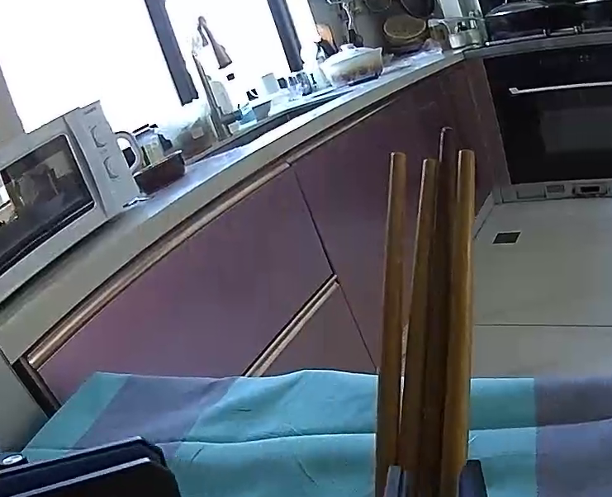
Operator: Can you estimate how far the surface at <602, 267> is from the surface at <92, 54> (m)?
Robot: 1.94 m
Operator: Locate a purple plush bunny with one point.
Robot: Not found
